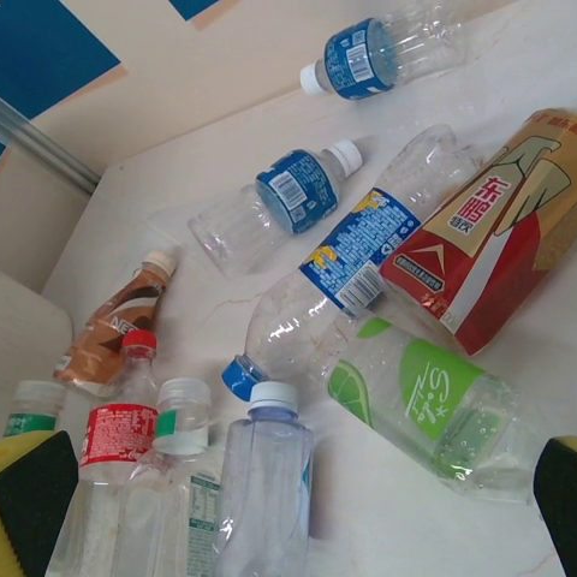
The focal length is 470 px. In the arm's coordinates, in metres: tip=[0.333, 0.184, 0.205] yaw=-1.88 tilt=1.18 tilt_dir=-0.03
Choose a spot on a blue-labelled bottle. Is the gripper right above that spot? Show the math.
Blue-labelled bottle: pixel (374, 57)
Going straight down, the gripper lands at: (521, 558)
Gap right in the image ≈ -0.016 m
Gap up in the image ≈ 0.392 m
Image right, in the arm's axes = (cos(yaw), sin(yaw)) = (cos(-1.88), sin(-1.88)) = (-0.304, -0.953)
Image up, in the arm's axes = (-sin(yaw), cos(yaw)) = (0.953, -0.304)
Move = gap right × image right + gap up × image up = -0.016 × (-0.304, -0.953) + 0.392 × (0.953, -0.304) = (0.378, -0.104) m
New position = tip + move = (0.333, 0.184) + (0.378, -0.104) = (0.711, 0.080) m
Distance to move = √(0.378² + (-0.104)²) = 0.392 m
Lined up (within 0.02 m)? 0.392 ≥ 0.02, so no
